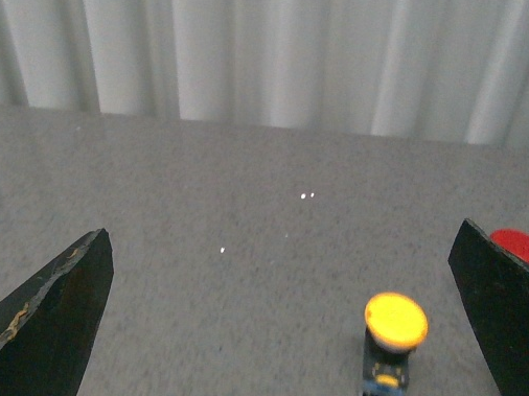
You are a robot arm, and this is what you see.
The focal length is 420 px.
Fingertips to the yellow cap at pixel 396,320: how far?
=> 0.205 m
To get my fingers lined up with the red-capped button, which way and how far do I move sideways?
=> 0.211 m to the right
Along the approach direction, how far must the gripper still advance to reach the red-capped button?
=> 0.164 m
